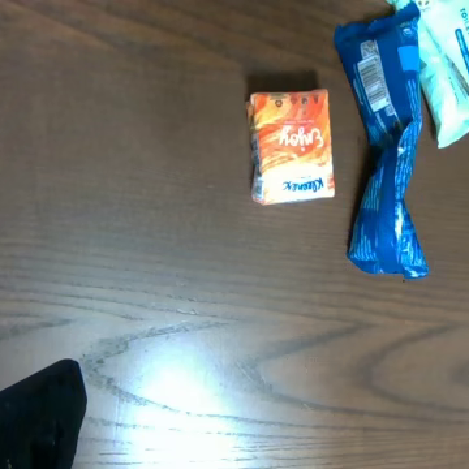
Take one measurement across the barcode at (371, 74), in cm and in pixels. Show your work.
Real size ≈ 3.6 cm
Edge pixels: (366, 57), (381, 108)
Apparent size = √((381 − 366)² + (108 − 57)²) = 53 px
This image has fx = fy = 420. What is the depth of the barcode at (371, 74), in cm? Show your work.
Distance from the camera = focal length × real size / apparent size = 420 × 3.6 / 53 = 28.5 cm
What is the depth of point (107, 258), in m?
0.290
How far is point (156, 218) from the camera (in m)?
0.295
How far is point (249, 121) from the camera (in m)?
0.302
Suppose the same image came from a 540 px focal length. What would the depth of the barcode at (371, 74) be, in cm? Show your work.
Distance from the camera = focal length × real size / apparent size = 540 × 3.6 / 53 = 36.7 cm
